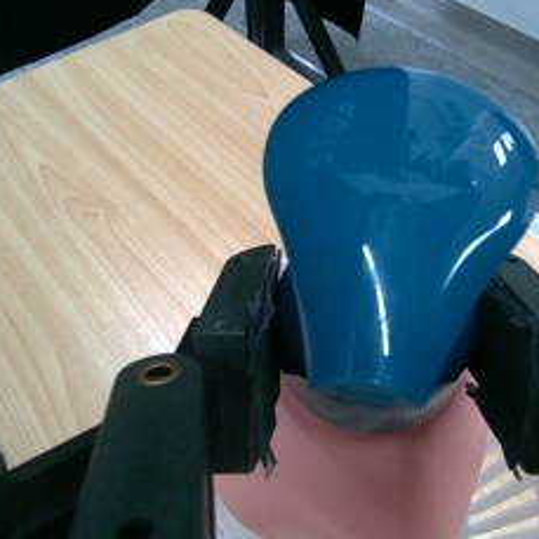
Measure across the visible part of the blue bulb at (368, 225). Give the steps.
True span ≈ 3.9 cm
Edge pixels: (264, 177), (488, 282)
Apparent span = √((488 − 264)² + (282 − 177)²) = 247 px
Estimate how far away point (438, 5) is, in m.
1.574
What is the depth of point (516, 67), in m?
1.479
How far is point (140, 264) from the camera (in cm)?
30.8
